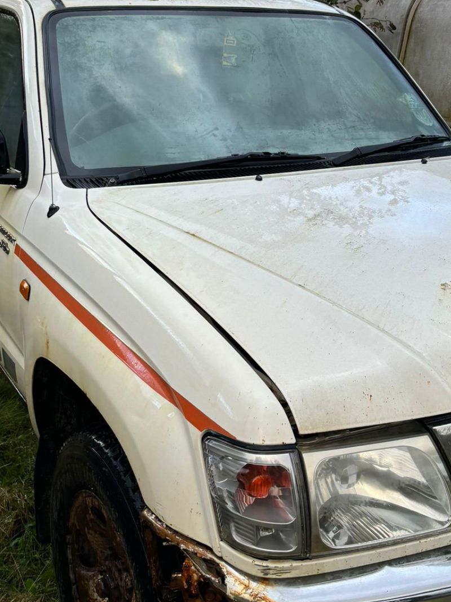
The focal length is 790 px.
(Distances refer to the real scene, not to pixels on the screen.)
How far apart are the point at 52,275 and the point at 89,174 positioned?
35 centimetres

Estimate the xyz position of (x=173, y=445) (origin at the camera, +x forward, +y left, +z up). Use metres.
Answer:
(1.55, 0.10, -0.28)

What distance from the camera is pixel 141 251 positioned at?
74.3 inches

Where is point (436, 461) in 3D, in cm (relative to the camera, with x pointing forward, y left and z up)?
(151, -40, -31)

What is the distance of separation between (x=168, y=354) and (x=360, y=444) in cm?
42

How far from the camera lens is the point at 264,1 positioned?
305 cm

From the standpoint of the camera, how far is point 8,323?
2.58 m

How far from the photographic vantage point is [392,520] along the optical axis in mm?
1504

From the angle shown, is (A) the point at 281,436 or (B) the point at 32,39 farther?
(B) the point at 32,39

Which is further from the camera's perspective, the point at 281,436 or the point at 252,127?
the point at 252,127

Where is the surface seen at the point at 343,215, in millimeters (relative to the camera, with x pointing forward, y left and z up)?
(2089, -318, 230)

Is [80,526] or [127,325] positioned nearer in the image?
[127,325]

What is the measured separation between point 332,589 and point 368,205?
3.57 ft

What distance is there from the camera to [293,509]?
145 cm

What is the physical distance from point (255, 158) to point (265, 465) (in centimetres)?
126

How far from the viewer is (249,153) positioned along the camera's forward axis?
2463 millimetres

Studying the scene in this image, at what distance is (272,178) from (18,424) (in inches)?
72.1

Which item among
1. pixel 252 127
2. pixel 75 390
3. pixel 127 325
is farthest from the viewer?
pixel 252 127

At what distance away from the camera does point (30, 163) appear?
2394mm

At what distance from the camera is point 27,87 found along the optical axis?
2489 millimetres

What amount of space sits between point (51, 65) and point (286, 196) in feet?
2.96

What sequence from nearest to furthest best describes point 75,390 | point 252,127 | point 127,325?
point 127,325 < point 75,390 < point 252,127

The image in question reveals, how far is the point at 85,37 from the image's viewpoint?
8.47ft
